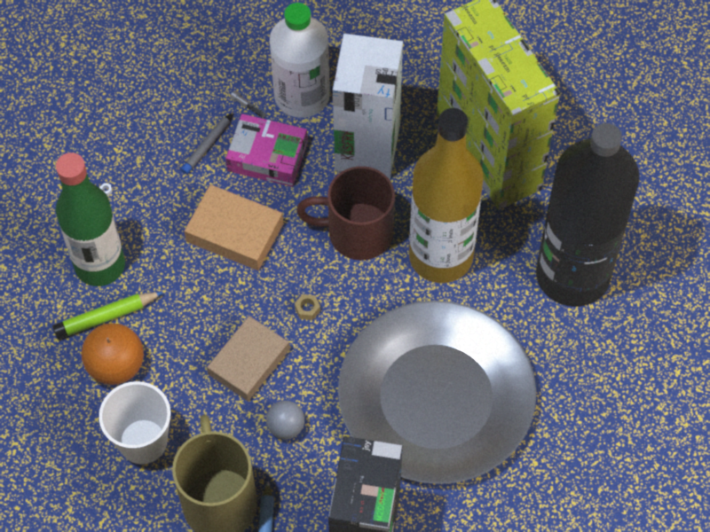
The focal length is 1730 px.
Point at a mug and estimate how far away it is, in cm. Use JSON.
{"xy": [357, 213], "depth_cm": 206.2}
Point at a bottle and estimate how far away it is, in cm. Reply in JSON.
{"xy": [587, 218], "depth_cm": 182.1}
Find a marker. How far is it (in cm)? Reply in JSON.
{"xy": [206, 144], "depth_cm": 209.8}
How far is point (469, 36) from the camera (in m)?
1.918
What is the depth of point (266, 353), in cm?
196.0
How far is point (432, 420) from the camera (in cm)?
194.3
